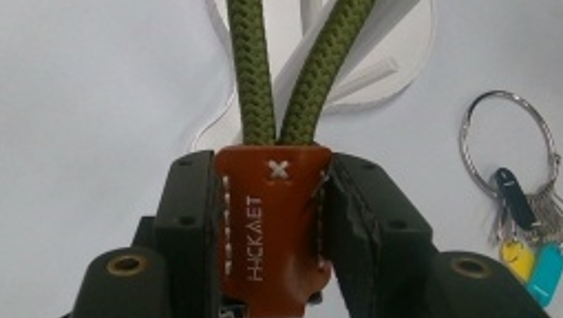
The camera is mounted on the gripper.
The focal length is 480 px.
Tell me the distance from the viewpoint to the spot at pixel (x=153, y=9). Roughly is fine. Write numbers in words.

Three hundred four millimetres.

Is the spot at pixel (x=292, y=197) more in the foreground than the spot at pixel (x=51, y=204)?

Yep.

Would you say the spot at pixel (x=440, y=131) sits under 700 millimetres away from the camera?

Yep.

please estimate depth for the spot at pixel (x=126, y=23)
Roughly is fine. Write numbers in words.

Two hundred ninety-six millimetres.

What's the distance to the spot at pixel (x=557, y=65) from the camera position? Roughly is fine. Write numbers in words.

Four hundred sixteen millimetres.

